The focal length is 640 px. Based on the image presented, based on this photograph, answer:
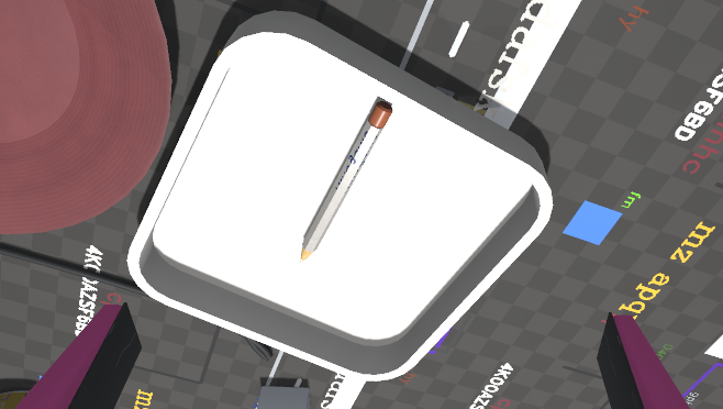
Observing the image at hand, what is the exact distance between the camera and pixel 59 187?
31.4 centimetres

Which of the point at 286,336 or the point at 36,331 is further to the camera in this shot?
the point at 36,331

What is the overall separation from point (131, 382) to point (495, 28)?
12.51 inches

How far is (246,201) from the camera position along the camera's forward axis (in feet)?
1.07

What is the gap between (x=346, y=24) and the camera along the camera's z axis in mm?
271

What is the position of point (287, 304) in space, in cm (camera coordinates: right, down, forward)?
(-4.2, 5.7, 36.6)

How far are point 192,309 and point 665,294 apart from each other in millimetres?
259

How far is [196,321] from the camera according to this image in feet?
1.26

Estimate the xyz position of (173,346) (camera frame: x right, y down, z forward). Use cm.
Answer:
(-11.5, 8.7, 39.7)

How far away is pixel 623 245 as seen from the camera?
33.1cm

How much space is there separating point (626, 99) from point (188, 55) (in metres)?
0.20

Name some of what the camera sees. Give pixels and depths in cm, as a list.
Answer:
- pencil (346,177): 30.3 cm
- plate (40,84): 29.2 cm
- tray (384,232): 33.1 cm

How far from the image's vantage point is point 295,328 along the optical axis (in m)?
0.37

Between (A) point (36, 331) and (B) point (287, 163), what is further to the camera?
(A) point (36, 331)

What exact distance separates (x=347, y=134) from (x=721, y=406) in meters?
0.31

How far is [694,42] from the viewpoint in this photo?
0.27m

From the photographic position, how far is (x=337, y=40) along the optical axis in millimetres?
267
